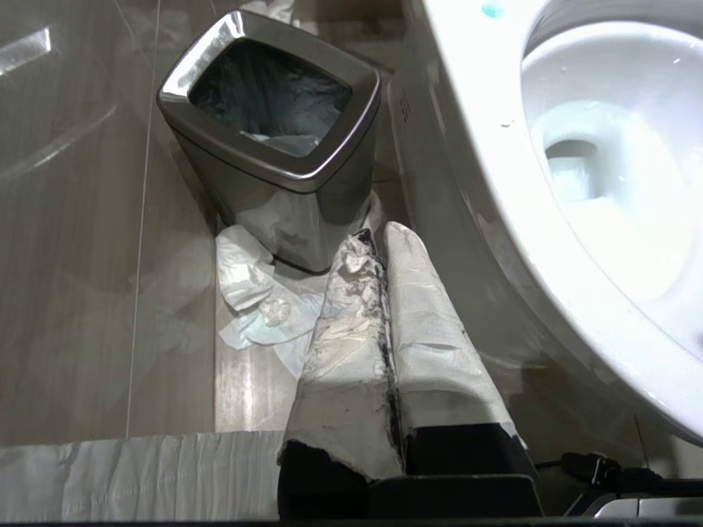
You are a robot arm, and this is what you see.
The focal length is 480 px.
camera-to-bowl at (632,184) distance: 551 millimetres
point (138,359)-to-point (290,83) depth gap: 134 millimetres
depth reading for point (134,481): 226 millimetres
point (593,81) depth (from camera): 530 millimetres
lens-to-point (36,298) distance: 320 millimetres
